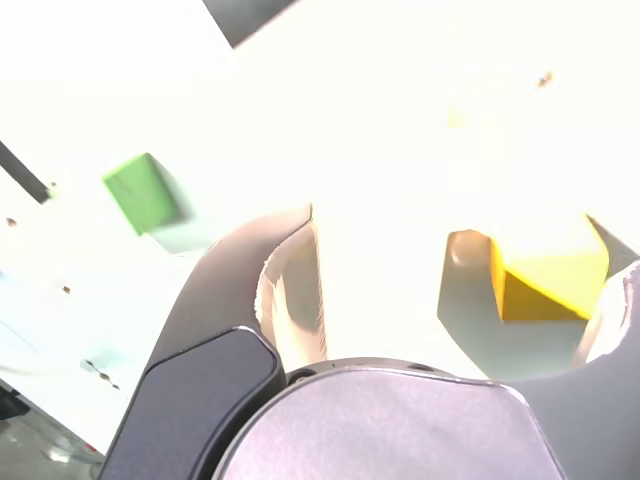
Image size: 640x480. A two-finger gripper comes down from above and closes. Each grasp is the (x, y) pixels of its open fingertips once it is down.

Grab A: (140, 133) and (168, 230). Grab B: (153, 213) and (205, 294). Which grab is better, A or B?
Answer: A

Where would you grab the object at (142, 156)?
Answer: [[119, 132], [182, 231]]

